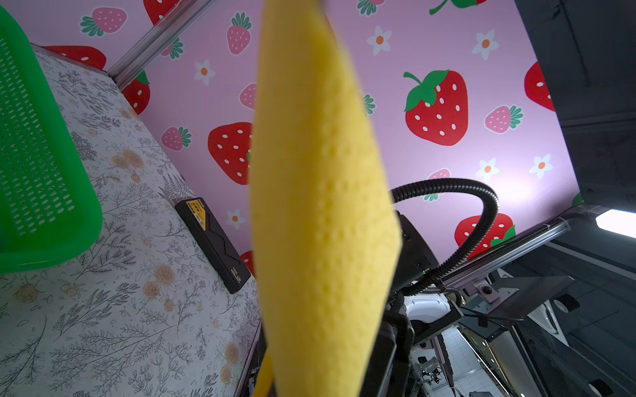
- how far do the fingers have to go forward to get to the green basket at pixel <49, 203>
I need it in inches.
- 7.0 inches
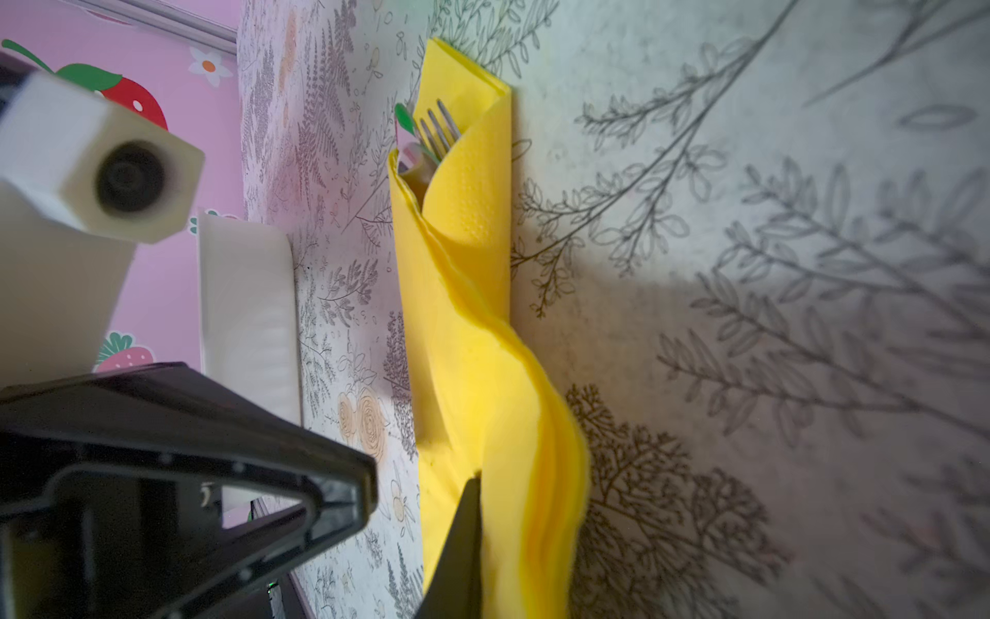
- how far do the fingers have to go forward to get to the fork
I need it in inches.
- 2.9 inches
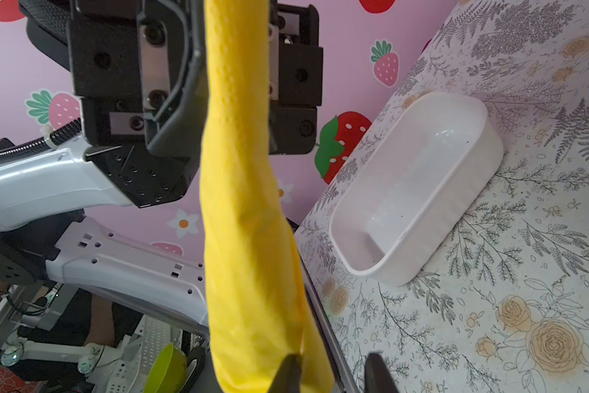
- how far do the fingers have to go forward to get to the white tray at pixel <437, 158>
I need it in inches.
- 15.3 inches
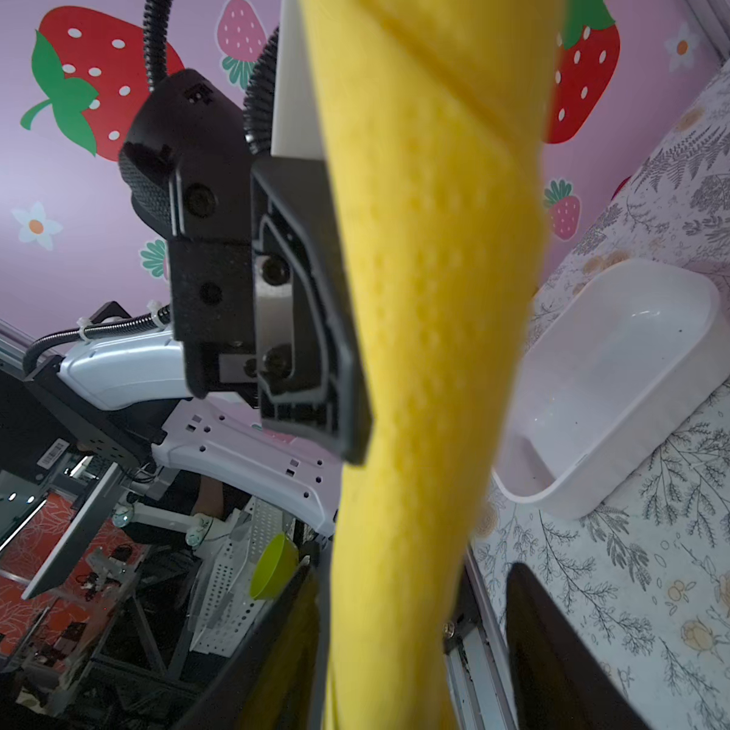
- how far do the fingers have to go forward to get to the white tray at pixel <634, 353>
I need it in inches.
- 12.6 inches
